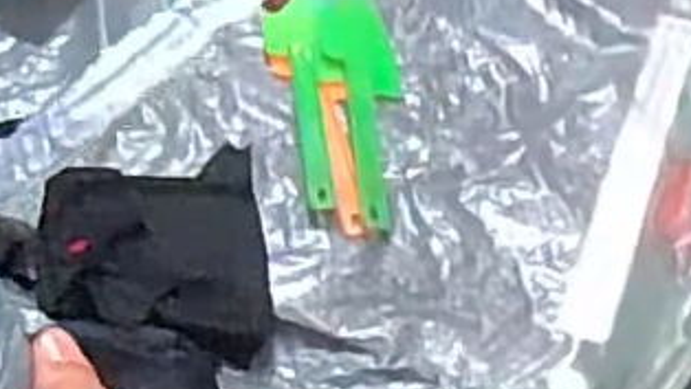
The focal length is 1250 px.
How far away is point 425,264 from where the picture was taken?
795mm

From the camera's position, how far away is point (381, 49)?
959 millimetres

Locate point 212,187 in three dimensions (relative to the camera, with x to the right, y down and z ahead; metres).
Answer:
(-0.088, -0.004, 0.827)

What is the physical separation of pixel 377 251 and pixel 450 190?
0.080m

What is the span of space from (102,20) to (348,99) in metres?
0.210

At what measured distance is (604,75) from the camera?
3.030 feet

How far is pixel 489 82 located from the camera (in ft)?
3.015

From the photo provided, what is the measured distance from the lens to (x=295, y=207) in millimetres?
818

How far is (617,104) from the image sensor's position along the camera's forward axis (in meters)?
0.904

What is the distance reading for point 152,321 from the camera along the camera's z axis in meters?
0.727

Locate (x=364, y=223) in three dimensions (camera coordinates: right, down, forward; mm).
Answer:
(11, 18, 815)

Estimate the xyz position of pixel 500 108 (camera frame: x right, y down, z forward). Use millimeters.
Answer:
(107, -60, 901)

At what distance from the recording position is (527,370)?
29.40 inches

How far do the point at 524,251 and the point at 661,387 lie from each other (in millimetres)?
112

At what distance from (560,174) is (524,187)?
1.10 inches

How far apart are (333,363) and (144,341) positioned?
116 millimetres

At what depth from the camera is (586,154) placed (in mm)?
871
